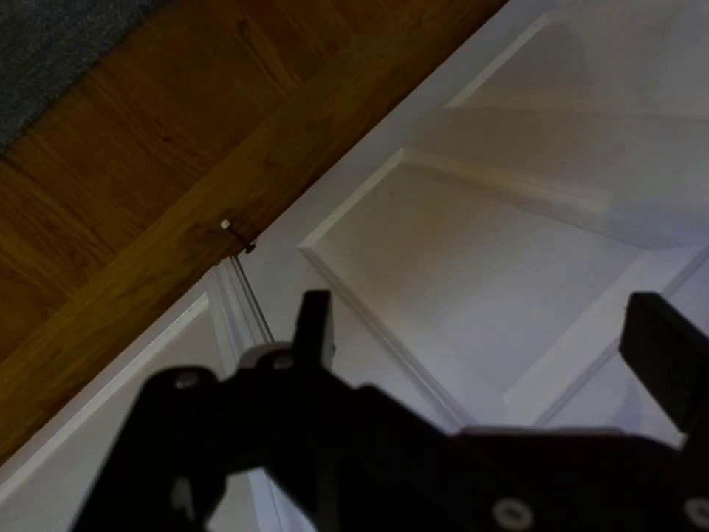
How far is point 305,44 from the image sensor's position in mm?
1051

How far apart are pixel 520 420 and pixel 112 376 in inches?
34.27

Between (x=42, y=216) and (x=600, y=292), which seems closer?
(x=600, y=292)

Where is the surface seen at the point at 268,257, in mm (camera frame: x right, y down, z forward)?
(-155, -15, 989)

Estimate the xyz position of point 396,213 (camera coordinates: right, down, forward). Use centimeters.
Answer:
(6.1, -7.6, 77.1)

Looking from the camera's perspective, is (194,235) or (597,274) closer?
(597,274)

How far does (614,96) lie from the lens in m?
0.62

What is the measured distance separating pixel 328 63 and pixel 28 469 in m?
0.93

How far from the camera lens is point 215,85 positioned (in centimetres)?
101.8

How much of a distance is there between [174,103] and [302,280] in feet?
1.46

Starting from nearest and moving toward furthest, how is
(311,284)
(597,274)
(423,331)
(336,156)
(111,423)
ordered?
(597,274) → (423,331) → (311,284) → (111,423) → (336,156)

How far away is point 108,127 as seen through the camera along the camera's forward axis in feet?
3.22

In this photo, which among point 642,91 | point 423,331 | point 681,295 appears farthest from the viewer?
point 642,91

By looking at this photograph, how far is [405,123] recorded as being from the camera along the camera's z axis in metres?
1.02

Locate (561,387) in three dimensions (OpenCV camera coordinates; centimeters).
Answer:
(14.9, 8.8, 38.4)

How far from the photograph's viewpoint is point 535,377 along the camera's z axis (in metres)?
0.41

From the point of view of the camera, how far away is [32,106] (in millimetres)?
933

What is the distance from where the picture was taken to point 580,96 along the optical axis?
670 mm

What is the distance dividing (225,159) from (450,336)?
0.71m

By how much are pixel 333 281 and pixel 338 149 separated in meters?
0.46

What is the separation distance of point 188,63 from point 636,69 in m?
0.74

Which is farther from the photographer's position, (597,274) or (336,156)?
(336,156)

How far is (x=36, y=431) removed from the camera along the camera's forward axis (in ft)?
3.58
